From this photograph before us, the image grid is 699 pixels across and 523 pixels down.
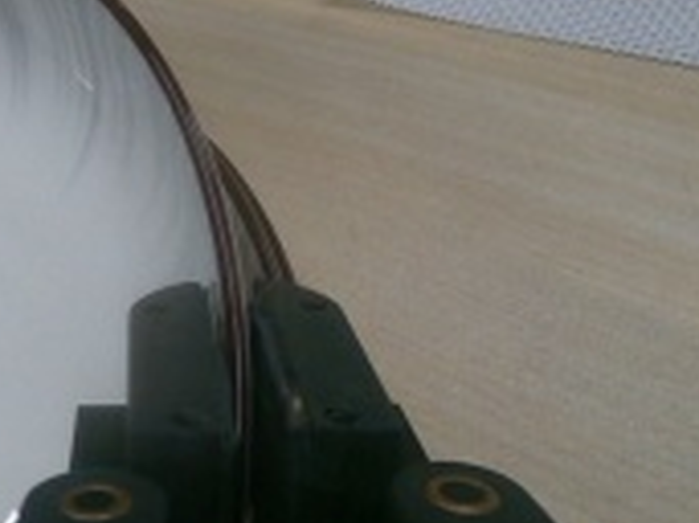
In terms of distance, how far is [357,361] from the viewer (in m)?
0.087

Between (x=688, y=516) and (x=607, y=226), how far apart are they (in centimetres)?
4.8

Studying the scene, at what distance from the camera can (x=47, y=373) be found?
159 millimetres

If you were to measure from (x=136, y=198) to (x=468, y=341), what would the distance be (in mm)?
62

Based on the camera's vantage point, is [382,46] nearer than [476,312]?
No

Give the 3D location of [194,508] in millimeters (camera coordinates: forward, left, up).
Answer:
(72, 13, -21)

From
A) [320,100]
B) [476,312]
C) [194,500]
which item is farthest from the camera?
[320,100]

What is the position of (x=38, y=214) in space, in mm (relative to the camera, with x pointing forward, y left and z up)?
(163, 59, 9)

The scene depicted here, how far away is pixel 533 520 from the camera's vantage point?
70 mm

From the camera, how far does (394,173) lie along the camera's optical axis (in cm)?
17.7

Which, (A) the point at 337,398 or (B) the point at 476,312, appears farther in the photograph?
(B) the point at 476,312

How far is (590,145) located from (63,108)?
3.70 inches

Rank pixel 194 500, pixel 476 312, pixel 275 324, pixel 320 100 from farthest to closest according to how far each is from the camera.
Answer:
pixel 320 100, pixel 476 312, pixel 275 324, pixel 194 500

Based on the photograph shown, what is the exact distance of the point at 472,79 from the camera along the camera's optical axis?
0.180m

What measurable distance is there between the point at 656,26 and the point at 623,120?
1.9 cm

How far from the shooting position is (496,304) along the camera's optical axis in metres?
0.160

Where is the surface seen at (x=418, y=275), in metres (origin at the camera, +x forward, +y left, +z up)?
(0.166, -0.011, -0.003)

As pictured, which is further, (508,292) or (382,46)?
(382,46)

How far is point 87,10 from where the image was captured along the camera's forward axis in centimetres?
14.6

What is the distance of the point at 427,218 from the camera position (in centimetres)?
17.0

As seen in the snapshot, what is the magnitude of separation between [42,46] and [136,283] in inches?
1.90

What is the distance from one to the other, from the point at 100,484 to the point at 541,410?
0.096m

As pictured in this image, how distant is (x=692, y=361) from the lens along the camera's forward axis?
14.8 centimetres
